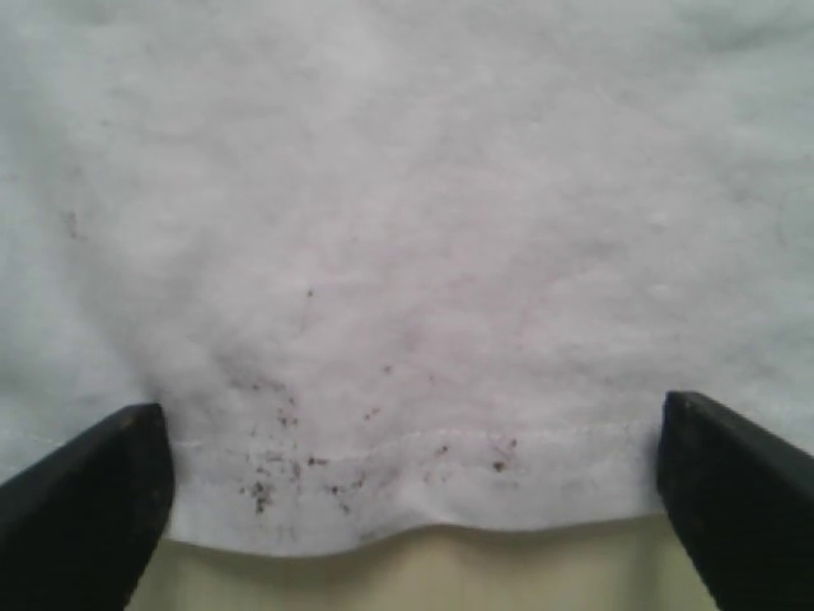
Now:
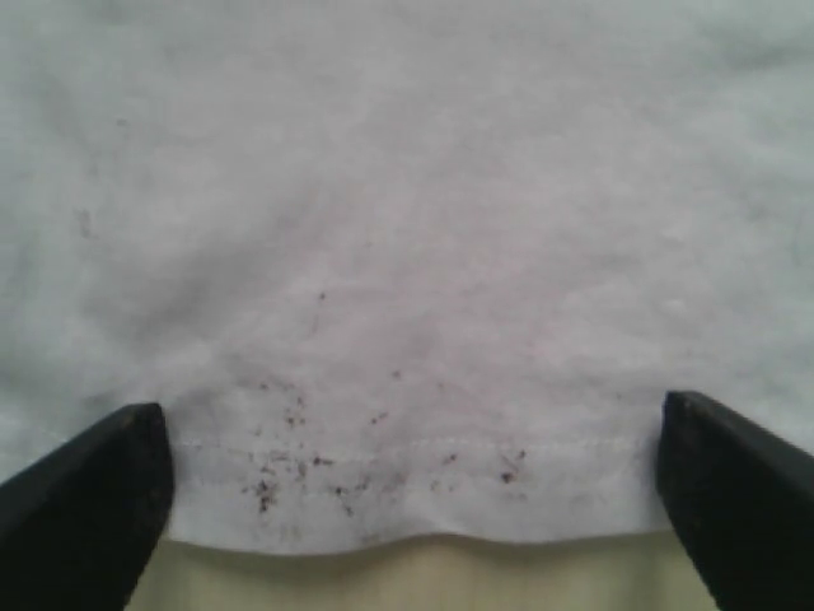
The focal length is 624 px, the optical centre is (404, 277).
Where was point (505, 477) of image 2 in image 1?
[497, 466]
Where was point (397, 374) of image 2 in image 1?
[388, 369]
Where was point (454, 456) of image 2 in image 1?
[446, 447]
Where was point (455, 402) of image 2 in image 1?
[442, 393]
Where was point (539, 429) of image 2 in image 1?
[526, 419]
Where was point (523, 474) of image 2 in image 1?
[515, 462]
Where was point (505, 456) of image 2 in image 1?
[497, 445]
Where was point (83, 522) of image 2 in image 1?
on the gripper
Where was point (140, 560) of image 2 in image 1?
on the gripper
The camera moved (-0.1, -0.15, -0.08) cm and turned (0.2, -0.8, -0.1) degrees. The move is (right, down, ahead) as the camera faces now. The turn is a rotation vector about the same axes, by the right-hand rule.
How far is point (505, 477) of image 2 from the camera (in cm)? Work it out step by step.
In image 1: (497, 466)
Lens distortion: small
Corrected for the turn = (497, 466) rotated by (-0.2, 0.8, 0.1) degrees = (506, 469)
Shift in y = 469 − 477 = -8 px, too small to triangulate
Depth by eye ≈ 12.0 cm
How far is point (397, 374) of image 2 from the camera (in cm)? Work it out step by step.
In image 1: (388, 369)
Lens distortion: small
Corrected for the turn = (388, 369) rotated by (-0.2, 0.8, 0.1) degrees = (397, 371)
Shift in y = 371 − 374 = -3 px, too small to triangulate
Depth by eye ≈ 12.2 cm
